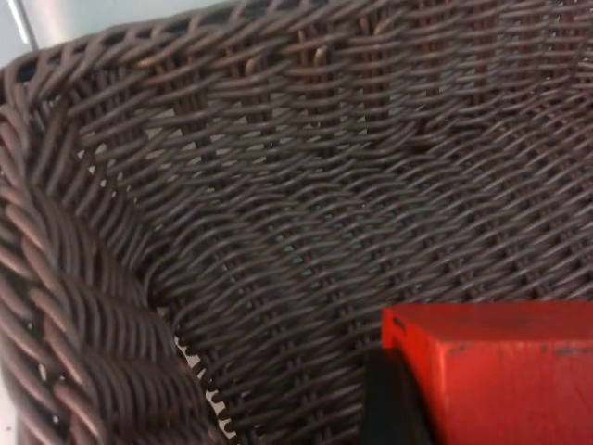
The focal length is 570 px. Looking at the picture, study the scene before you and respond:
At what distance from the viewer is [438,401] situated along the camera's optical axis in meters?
0.08

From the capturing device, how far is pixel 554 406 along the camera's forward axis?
8.1 centimetres

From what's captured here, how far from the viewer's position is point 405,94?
0.20m

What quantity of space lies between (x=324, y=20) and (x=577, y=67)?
0.417 feet

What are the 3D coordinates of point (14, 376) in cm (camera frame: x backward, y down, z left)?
(-10.9, 2.7, 5.4)

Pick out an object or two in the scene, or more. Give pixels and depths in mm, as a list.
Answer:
- woven basket floor [279, 233]: 190 mm
- red cube [505, 375]: 82 mm

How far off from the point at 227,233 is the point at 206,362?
4.4 centimetres

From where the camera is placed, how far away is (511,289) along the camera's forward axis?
0.19 metres

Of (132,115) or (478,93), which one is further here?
(478,93)

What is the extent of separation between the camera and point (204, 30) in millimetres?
161

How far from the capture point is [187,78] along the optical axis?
0.549ft

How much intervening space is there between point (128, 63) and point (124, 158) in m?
0.03

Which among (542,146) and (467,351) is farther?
(542,146)

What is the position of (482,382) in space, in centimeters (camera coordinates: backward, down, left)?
(-8.3, 2.2, -2.6)

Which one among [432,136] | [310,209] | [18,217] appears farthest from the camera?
[432,136]

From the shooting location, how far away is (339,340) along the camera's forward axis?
17.2 cm

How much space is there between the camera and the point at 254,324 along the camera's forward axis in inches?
6.80

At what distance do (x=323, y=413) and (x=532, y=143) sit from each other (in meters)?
0.14
